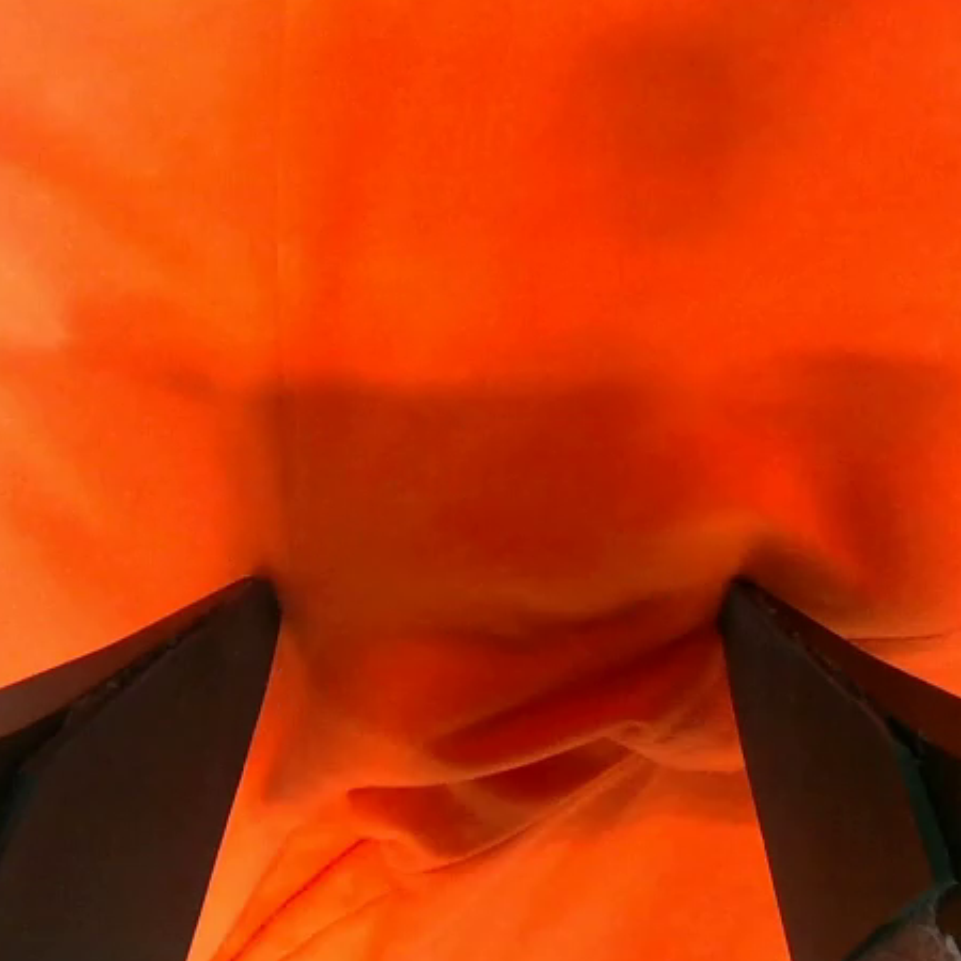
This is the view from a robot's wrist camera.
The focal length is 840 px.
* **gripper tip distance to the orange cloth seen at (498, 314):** 53 mm
